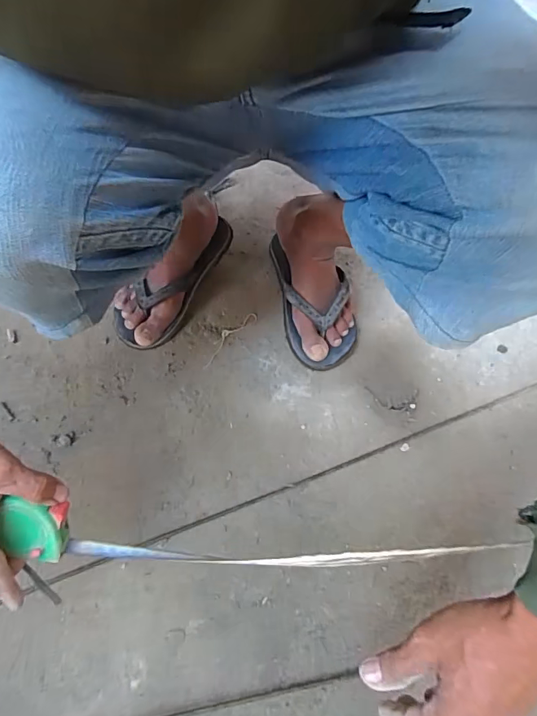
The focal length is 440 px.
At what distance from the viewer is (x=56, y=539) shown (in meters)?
0.351

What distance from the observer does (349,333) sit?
0.633 meters

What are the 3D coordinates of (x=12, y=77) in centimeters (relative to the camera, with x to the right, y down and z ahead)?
(-14.5, -15.8, 25.3)

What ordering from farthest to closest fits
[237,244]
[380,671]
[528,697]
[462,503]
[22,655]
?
[237,244], [462,503], [22,655], [380,671], [528,697]

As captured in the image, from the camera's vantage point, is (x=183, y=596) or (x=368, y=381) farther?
(x=368, y=381)

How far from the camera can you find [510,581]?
513 mm

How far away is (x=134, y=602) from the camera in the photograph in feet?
1.541

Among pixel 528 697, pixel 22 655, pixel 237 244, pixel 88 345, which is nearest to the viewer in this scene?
pixel 528 697

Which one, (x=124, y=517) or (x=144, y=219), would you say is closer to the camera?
(x=144, y=219)

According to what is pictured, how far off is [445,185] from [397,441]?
1.212 ft

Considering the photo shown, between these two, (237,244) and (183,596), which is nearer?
(183,596)

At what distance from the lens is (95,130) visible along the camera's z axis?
283mm

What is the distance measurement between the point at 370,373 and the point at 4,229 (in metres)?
0.503

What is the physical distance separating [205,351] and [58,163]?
392 mm

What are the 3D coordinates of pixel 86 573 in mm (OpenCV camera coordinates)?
(-205, 243, 477)

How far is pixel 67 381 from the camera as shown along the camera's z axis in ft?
1.955

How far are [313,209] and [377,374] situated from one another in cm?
24.4

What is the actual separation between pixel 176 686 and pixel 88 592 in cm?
13.6

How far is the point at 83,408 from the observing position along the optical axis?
0.577m

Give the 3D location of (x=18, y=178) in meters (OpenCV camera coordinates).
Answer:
(-0.134, -0.095, 0.236)

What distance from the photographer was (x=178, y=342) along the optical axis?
63.4 centimetres

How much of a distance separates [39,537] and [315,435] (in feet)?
1.122

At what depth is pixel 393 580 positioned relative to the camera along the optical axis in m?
0.499
